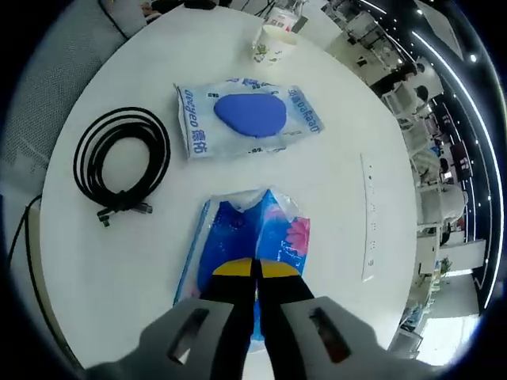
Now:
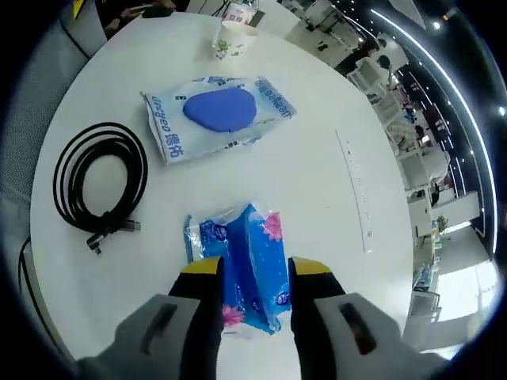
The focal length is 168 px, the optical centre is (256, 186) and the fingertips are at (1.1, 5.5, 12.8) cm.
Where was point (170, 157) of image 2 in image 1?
[194, 152]
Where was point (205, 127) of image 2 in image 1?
[233, 129]
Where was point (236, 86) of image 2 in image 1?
[270, 92]
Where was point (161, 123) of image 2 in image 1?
[189, 118]
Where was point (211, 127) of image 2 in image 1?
[238, 129]
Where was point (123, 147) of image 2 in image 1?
[149, 132]
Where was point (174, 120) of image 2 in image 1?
[203, 117]
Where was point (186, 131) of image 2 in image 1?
[213, 129]
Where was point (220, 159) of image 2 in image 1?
[243, 162]
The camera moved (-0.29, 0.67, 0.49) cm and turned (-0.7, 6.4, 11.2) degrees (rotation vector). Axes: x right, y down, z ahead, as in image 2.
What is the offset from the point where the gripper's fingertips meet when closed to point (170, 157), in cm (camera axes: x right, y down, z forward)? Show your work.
Same point in image 1: (194, 152)
Lens distortion: small
With the camera's turn undone = (194, 152) rotated by (0.7, -6.4, -11.2) degrees = (166, 163)
Shift in y = 163 - 157 = 6 px, too small to triangulate
Depth by eye ≈ 15.1 cm
Right of the camera ≈ -8.6 cm
Down from the camera ≈ -3.0 cm
From the fingertips = (right, down, depth) - fingertips = (-8.6, -3.0, 15.1) - (1.1, 5.5, 12.8) = (-9.7, -8.5, 2.3) cm
If I closed now, would that point be between the fingertips? no
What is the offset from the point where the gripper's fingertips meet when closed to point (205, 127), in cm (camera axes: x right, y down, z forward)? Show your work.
Same point in image 1: (233, 129)
Lens distortion: small
With the camera's turn undone = (233, 129) rotated by (0.7, -6.4, -11.2) degrees = (202, 133)
Shift in y = 133 - 127 = 6 px, too small to triangulate
Depth by eye ≈ 18.8 cm
Right of the camera ≈ -6.2 cm
Down from the camera ≈ -7.2 cm
From the fingertips = (right, down, depth) - fingertips = (-6.2, -7.2, 18.8) - (1.1, 5.5, 12.8) = (-7.3, -12.7, 6.0) cm
If I closed now, would that point be between the fingertips? no
